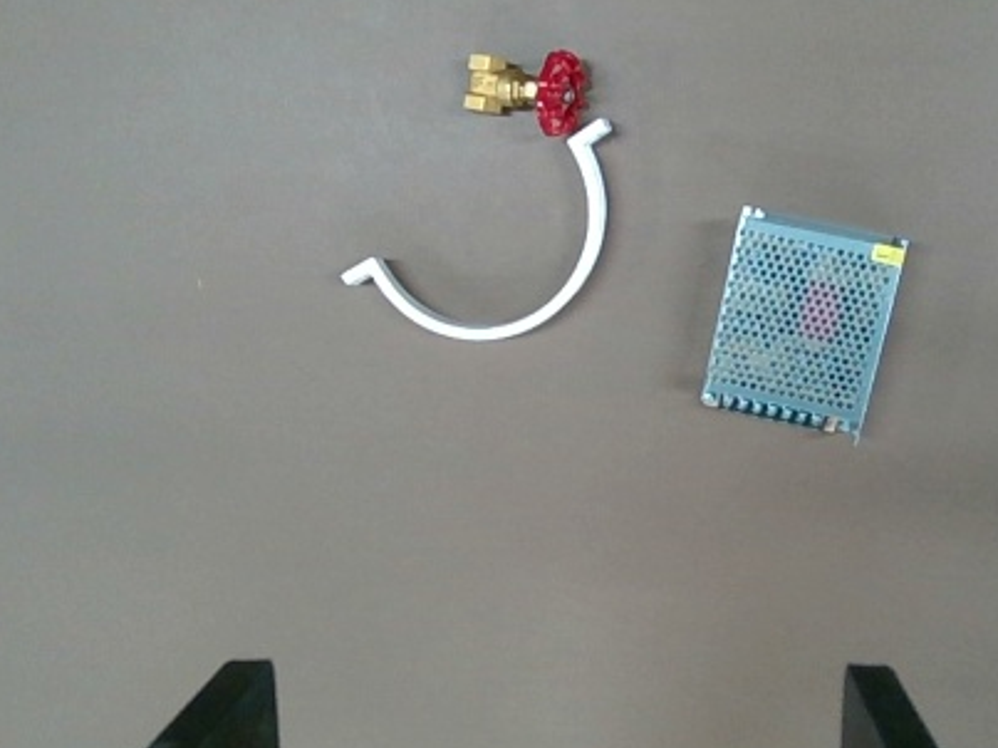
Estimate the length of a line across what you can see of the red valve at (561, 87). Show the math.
Physical size ≈ 5.0 cm
Opposite edges: (549, 135), (571, 53)
Size in the image = √((571 − 549)² + (135 − 53)²) = 85 px
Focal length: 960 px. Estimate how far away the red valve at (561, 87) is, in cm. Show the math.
Distance from the camera = focal length × physical size / size in the image = 960 × 5.0 / 85 = 56.5 cm
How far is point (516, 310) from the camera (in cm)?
63.8
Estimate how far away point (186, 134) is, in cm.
64.0
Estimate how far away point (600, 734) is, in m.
0.684
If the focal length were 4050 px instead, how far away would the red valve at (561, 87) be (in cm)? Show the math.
Distance from the camera = focal length × physical size / size in the image = 4050 × 5.0 / 85 = 238.2 cm
